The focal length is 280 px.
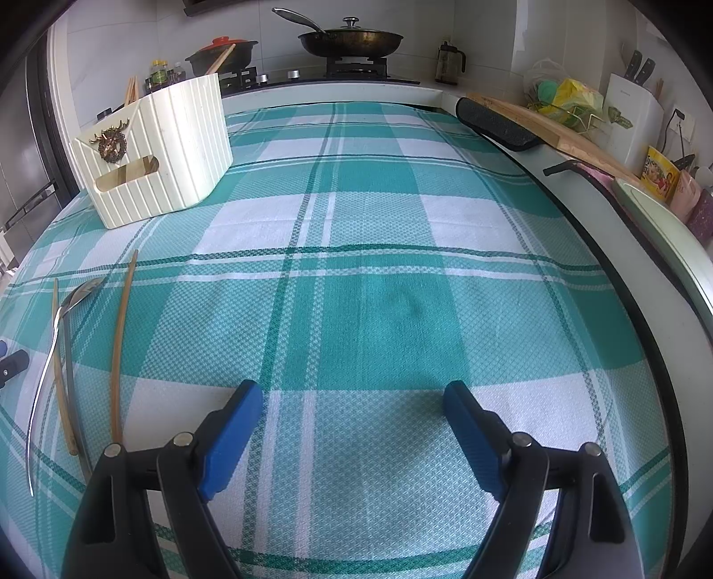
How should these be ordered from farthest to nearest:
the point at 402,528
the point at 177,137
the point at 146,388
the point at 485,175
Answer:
the point at 485,175 > the point at 177,137 > the point at 146,388 > the point at 402,528

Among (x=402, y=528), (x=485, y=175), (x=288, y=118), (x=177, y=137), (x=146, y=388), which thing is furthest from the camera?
(x=288, y=118)

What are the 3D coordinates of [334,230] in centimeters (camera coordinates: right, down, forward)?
(-1.2, -5.5, 18.9)

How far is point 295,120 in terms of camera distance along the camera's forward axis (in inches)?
16.11

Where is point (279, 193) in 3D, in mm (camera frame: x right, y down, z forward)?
(-65, -103, 226)

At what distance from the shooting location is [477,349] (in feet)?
0.424

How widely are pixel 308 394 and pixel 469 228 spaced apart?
0.169 metres

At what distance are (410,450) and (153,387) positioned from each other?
132mm

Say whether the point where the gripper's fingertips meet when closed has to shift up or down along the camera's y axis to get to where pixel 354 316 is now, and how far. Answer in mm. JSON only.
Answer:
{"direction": "up", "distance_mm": 32}

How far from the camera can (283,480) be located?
0.093 meters

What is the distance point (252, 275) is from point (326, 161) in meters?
0.180

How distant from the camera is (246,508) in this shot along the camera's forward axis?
84 millimetres

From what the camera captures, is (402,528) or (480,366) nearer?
(402,528)

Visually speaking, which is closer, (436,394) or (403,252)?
(436,394)

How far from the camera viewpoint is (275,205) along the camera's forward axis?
0.214 m

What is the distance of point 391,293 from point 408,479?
3.83 inches

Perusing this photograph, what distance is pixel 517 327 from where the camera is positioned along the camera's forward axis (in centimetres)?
13.7

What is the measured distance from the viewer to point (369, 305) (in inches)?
5.78

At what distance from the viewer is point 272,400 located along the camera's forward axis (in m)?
0.115

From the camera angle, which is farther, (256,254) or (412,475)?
(256,254)

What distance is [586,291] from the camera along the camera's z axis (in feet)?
0.511

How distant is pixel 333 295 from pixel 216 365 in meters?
0.074

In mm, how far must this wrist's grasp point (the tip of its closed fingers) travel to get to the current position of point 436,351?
44

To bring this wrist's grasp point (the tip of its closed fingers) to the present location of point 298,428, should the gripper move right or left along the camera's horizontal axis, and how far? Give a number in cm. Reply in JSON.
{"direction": "left", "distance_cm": 2.3}

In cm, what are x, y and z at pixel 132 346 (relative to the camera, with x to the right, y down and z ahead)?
(-13.5, 2.4, 12.8)

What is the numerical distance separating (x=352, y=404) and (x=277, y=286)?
0.269 feet

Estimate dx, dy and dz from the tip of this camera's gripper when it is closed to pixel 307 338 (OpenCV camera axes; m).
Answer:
(-0.023, -0.021, 0.006)
